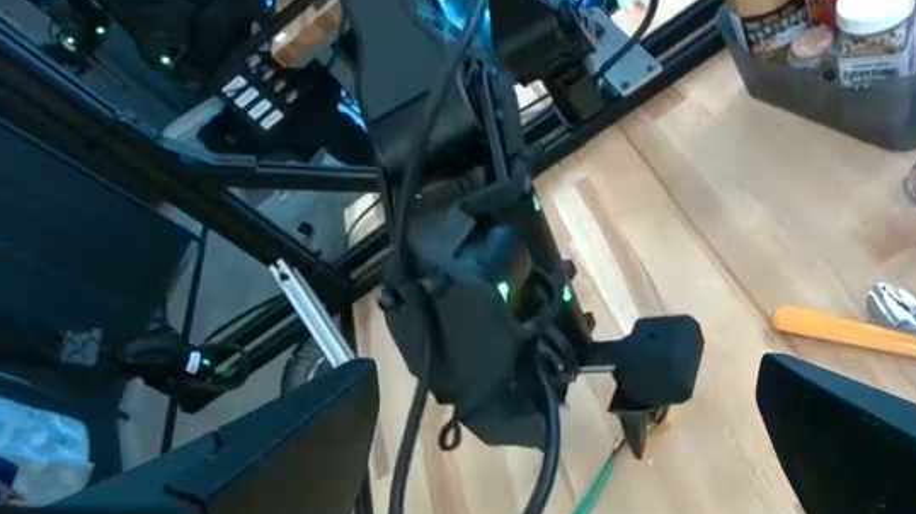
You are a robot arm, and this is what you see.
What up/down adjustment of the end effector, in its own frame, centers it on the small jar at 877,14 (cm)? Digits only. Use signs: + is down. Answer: -10
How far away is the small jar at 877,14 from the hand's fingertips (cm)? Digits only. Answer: 39
